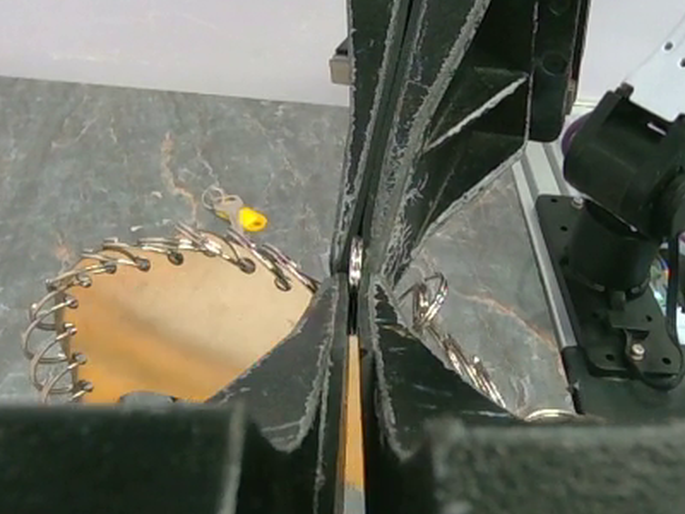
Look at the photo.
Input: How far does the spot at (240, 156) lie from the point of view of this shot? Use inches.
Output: 24.7
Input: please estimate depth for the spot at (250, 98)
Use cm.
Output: 71.3
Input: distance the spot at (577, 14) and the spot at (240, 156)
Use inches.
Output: 19.0
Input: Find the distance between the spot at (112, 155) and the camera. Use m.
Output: 0.614
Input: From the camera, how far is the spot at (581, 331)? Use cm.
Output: 47.6
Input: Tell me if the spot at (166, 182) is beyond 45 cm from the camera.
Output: Yes.
